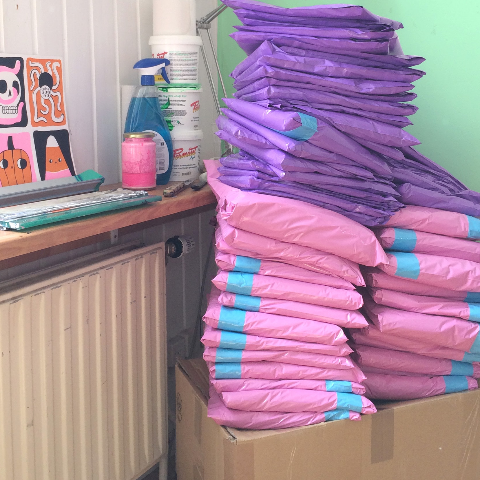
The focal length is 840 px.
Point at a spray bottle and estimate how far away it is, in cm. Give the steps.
Location: (151, 116)
Opposite edges: (143, 60), (162, 183)
Size in the image = sqrt((162 - 143)^2 + (183 - 60)^2) = 124 px
Real size: about 28.1 cm
Depth = focal length * real size / size in the image = 840 * 28.1 / 124 = 190.4 cm
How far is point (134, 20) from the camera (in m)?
2.04
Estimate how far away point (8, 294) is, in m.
1.59
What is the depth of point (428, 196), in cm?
173.1
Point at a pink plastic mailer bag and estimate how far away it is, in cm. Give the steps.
Location: (295, 223)
Opposite edges: (210, 186), (385, 255)
Size in the image = sqrt((385 - 210)^2 + (255 - 186)^2) = 188 px
Real size: about 35.9 cm
Depth = focal length * real size / size in the image = 840 * 35.9 / 188 = 160.4 cm
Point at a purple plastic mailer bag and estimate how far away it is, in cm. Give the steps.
Location: (325, 67)
Opposite edges: (247, 57), (422, 76)
Size in the image = sqrt((422 - 247)^2 + (76 - 57)^2) = 176 px
Real size: about 34.4 cm
Depth = focal length * real size / size in the image = 840 * 34.4 / 176 = 164.2 cm
